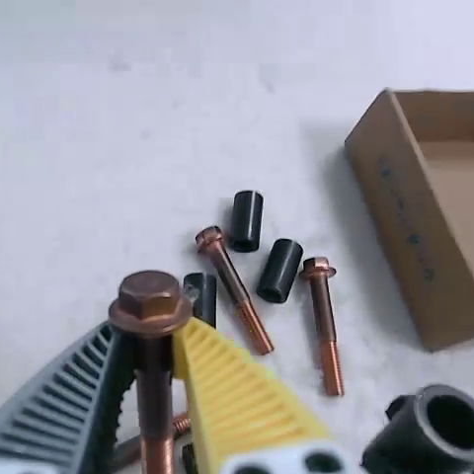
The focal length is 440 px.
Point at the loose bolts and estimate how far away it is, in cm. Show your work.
Position in the image: (233, 288)
Edges: (205, 229), (261, 355)
Size in the image = √((261 − 205)² + (355 − 229)²) = 138 px
True size ≈ 7.2 cm
Distance from the camera = focal length × true size / size in the image = 440 × 7.2 / 138 = 23.0 cm
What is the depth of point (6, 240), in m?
0.245
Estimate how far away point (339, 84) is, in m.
0.310
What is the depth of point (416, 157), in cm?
23.7
